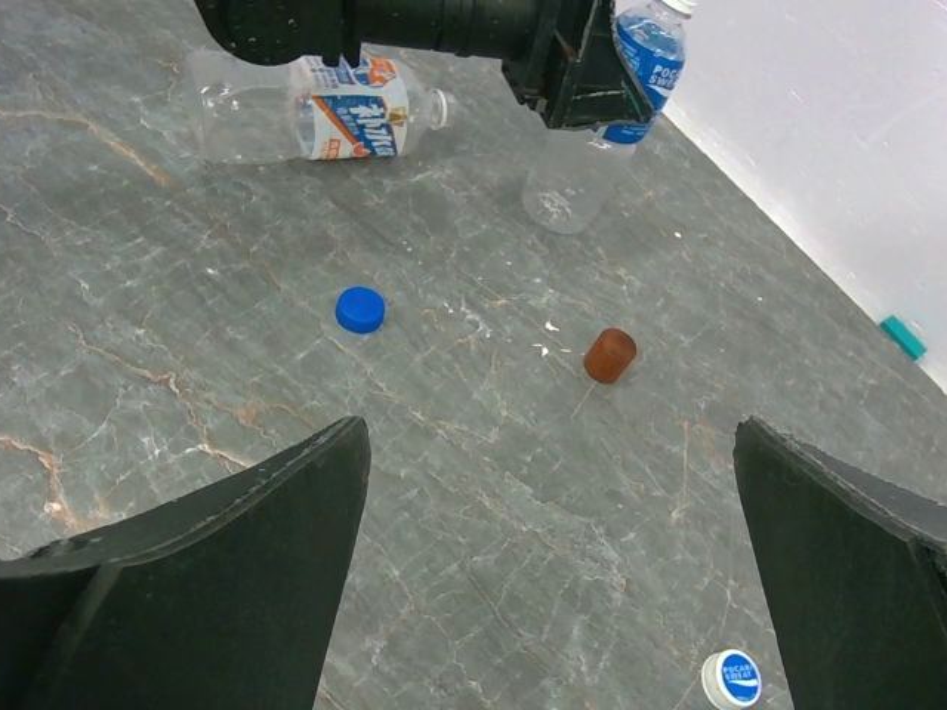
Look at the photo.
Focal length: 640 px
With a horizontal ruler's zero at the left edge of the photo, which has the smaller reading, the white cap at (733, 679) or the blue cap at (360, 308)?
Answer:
The blue cap.
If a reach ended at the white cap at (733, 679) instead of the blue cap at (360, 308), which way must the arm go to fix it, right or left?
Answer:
Left.
